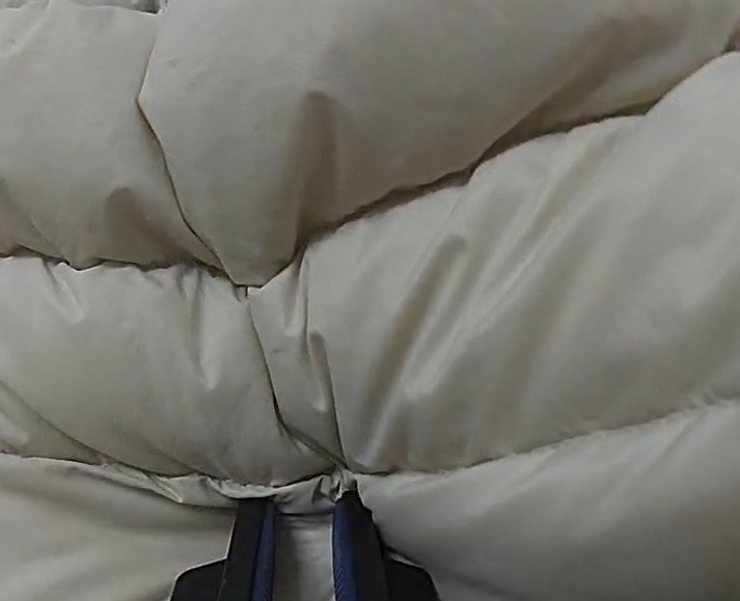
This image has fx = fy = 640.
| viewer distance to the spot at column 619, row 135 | 83 mm |
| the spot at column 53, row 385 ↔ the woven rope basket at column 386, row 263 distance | woven rope basket not visible |
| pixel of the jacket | column 528, row 168 |
